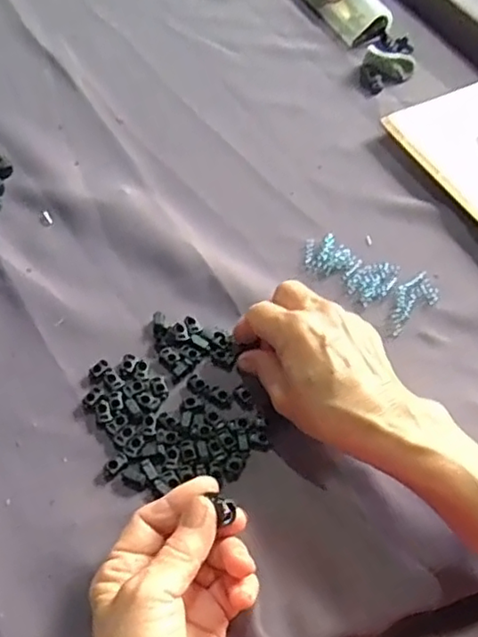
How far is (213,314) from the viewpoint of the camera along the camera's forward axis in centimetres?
43.1

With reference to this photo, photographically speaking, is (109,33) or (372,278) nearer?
(372,278)

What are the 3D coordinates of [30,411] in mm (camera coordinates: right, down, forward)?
(-132, 59, 387)

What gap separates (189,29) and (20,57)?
6.47 inches

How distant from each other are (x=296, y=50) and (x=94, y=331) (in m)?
0.35

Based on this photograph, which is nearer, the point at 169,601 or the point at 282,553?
the point at 169,601

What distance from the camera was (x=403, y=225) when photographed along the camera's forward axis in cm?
49.3

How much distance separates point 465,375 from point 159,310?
8.17 inches

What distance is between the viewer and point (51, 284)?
44.6 centimetres

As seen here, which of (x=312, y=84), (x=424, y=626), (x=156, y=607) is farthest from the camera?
(x=312, y=84)

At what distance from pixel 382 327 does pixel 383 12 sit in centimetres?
34.7

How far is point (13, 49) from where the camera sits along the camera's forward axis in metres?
0.61

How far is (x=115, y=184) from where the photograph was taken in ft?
1.65

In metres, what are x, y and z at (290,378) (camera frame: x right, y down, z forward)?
(0.029, 0.034, 0.348)

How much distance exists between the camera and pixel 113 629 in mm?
261

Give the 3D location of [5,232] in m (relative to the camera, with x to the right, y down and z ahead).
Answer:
(-0.176, -0.064, 0.470)

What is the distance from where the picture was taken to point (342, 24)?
2.086 ft

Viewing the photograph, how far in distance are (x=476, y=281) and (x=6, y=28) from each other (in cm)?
49.7

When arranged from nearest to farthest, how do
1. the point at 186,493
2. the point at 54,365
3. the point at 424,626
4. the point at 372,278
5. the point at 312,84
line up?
the point at 186,493 < the point at 424,626 < the point at 54,365 < the point at 372,278 < the point at 312,84

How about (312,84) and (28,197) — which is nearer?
(28,197)

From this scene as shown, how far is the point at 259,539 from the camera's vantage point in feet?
1.12

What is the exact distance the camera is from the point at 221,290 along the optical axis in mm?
443

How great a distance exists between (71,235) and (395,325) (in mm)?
246
